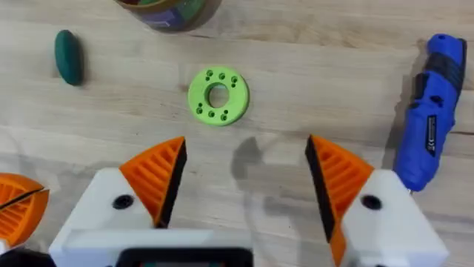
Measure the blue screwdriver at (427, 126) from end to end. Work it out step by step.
Physical size: about 20.4 cm
Edge pixels: (412, 191), (450, 35)
Apparent size = sqrt((450 - 412)^2 + (191 - 35)^2) = 161 px
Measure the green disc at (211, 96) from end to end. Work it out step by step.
Physical size: about 9.1 cm
Edge pixels: (188, 96), (249, 96)
Apparent size = 249 - 188 = 61 px
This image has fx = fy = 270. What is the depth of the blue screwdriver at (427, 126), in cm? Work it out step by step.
Distance from the camera = focal length * physical size / apparent size = 270 * 20.4 / 161 = 34.2 cm
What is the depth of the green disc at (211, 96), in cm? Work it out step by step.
Distance from the camera = focal length * physical size / apparent size = 270 * 9.1 / 61 = 40.3 cm
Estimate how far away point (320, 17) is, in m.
0.404
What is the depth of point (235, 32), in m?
0.421
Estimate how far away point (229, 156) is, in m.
0.410
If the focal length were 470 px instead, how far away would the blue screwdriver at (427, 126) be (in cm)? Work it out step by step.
Distance from the camera = focal length * physical size / apparent size = 470 * 20.4 / 161 = 59.6 cm
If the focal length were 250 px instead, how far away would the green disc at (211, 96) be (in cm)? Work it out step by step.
Distance from the camera = focal length * physical size / apparent size = 250 * 9.1 / 61 = 37.3 cm
